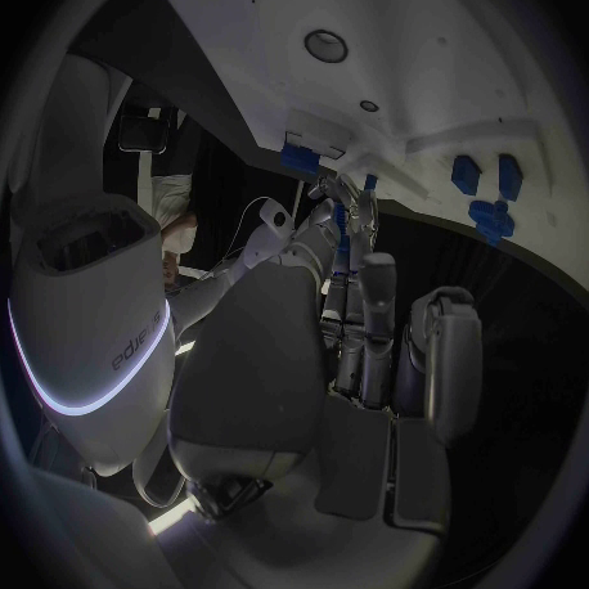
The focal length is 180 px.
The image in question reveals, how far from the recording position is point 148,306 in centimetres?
19.6

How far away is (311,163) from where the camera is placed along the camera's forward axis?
22.5 cm

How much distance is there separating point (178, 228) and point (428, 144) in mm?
1439

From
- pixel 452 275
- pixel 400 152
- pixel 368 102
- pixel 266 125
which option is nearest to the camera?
pixel 368 102

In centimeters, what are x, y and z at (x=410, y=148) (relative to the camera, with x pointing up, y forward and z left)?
(9.8, 10.7, -9.8)

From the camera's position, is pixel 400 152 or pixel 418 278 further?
pixel 418 278

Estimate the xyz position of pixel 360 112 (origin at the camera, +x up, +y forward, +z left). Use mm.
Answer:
(104, 93, -47)

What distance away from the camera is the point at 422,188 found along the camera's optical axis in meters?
0.181

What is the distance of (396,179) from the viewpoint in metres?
0.179

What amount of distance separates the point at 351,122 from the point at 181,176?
1313 mm

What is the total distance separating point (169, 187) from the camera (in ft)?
3.209

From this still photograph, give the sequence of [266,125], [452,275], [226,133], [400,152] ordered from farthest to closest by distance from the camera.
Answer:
[452,275], [226,133], [266,125], [400,152]

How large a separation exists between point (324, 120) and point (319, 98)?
4.7cm

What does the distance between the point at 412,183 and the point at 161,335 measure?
1.360ft

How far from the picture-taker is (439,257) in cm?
82.5

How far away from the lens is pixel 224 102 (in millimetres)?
150

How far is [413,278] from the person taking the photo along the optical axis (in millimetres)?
995

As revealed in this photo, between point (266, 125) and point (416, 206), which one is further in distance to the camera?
point (416, 206)

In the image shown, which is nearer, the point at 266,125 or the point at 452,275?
the point at 266,125

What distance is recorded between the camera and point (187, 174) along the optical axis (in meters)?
0.982

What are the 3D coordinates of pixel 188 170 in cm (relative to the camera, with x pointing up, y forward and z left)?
(68.9, 97.5, 74.7)

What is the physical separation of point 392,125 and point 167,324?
37.1cm
